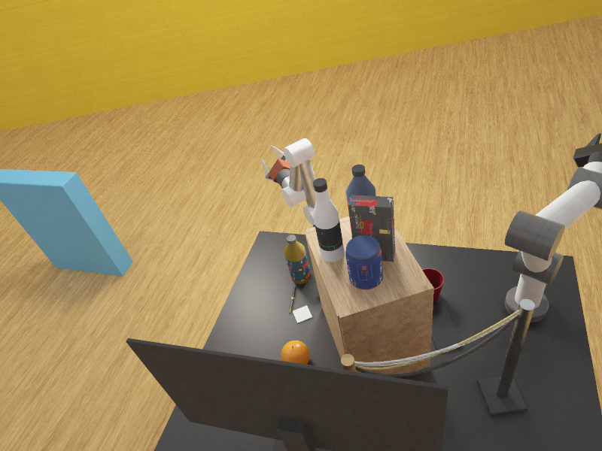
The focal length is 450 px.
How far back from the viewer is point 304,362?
4.154ft

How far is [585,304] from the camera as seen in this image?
204.8cm

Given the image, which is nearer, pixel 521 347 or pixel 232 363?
pixel 232 363

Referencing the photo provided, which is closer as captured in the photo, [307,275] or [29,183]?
[307,275]

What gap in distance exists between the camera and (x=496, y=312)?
4.361ft

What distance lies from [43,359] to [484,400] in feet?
7.23

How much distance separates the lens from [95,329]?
2441mm

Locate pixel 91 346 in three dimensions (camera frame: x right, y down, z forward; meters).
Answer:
(-1.109, 0.639, 2.363)

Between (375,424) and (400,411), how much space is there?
0.09 m

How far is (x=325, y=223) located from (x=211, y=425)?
1.829ft

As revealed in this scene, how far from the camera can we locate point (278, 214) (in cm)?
287.8

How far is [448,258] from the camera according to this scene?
59.31 inches

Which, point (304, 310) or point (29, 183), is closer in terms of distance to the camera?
point (304, 310)

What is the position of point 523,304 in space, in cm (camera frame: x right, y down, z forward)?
(44.1, 15.8, 88.6)

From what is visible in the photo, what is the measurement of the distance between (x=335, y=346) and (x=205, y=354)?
61.3 cm

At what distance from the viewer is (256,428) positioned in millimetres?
1014

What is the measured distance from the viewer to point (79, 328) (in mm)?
2464

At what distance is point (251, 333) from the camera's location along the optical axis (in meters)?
1.43

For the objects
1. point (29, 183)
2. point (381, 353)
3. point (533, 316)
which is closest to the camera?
point (381, 353)

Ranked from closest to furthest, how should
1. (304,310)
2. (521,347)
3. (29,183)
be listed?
(521,347)
(304,310)
(29,183)

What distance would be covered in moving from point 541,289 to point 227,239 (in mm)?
1927

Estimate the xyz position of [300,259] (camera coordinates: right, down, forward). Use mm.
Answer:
(-1, 112, 1461)

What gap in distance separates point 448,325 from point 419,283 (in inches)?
14.59
